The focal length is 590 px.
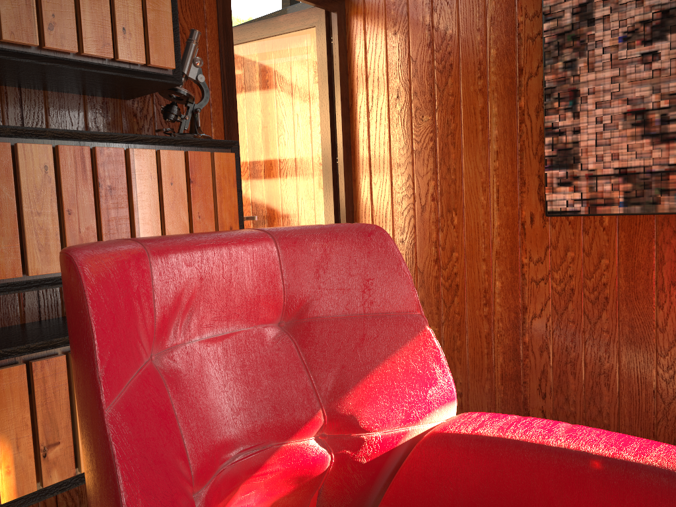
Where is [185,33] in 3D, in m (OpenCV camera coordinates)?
(-0.54, -0.77, 2.06)

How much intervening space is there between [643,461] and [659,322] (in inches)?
56.6

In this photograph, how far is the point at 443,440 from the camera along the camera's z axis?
2.91ft

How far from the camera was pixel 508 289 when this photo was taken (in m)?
2.32

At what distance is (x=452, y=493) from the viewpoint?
883mm

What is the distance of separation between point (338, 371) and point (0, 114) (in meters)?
1.28

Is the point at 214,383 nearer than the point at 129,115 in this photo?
Yes

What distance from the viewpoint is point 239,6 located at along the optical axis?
24963mm

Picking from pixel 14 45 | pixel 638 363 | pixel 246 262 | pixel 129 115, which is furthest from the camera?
pixel 638 363

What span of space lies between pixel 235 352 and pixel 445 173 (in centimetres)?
173

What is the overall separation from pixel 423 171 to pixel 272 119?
0.87 meters

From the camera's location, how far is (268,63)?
2909 millimetres

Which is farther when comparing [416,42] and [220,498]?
[416,42]

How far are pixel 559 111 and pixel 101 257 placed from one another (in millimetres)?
1826

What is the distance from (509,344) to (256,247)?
1.67 m

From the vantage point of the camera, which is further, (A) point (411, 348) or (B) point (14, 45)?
(B) point (14, 45)

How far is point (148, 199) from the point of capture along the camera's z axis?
161 cm

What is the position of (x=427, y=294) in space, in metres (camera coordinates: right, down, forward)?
(0.39, 0.18, 2.57)

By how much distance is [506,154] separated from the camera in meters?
2.27

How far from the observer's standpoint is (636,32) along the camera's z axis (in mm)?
1884

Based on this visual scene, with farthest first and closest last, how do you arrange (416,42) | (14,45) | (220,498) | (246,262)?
(416,42)
(14,45)
(246,262)
(220,498)

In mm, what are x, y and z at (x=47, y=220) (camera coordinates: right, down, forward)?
(-698, -80, 1405)

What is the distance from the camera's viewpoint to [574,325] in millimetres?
2167
